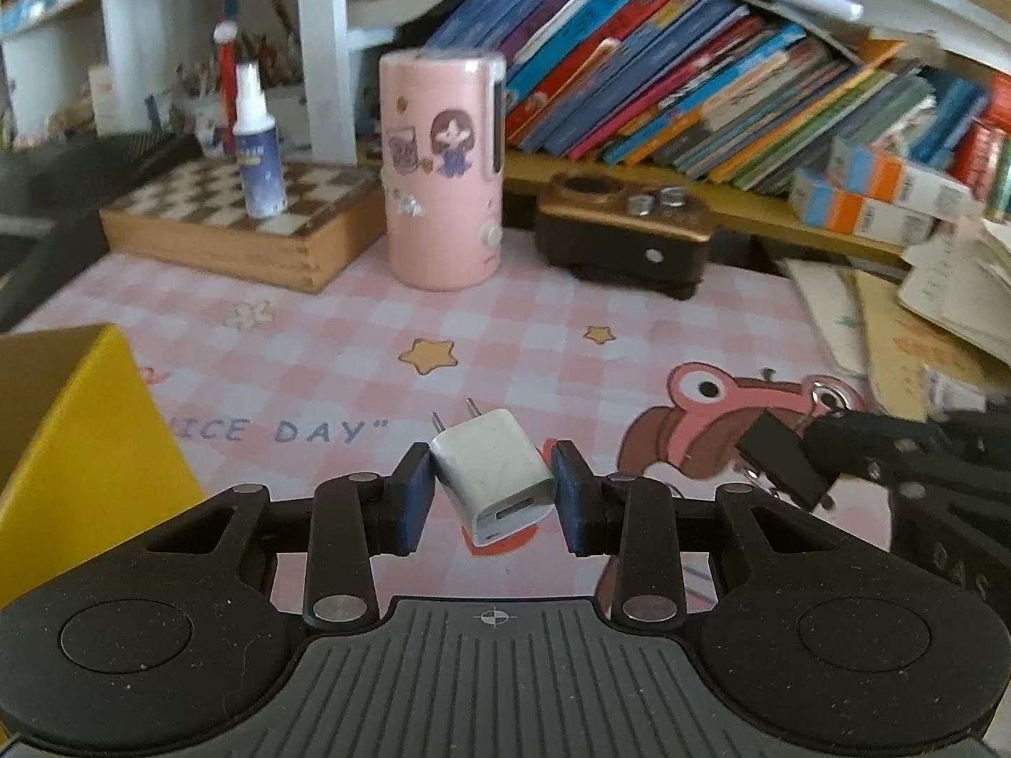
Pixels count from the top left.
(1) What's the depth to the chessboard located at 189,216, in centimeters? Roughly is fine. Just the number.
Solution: 38
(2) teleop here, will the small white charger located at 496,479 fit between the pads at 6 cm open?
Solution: yes
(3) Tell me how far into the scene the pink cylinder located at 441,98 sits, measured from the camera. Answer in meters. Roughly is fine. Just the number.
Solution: 0.30
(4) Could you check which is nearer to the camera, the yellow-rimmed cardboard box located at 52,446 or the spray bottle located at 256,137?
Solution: yellow-rimmed cardboard box
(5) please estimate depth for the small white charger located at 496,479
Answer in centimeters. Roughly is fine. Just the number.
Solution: 13
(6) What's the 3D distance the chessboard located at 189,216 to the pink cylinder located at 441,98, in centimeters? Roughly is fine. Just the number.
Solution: 24
